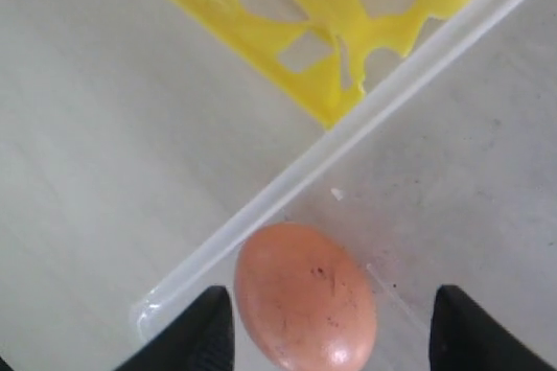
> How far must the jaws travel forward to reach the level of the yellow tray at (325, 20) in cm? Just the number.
7.7
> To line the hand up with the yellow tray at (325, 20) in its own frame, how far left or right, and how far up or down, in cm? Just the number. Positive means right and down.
-0.1, -6.3
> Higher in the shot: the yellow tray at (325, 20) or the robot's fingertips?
the yellow tray at (325, 20)
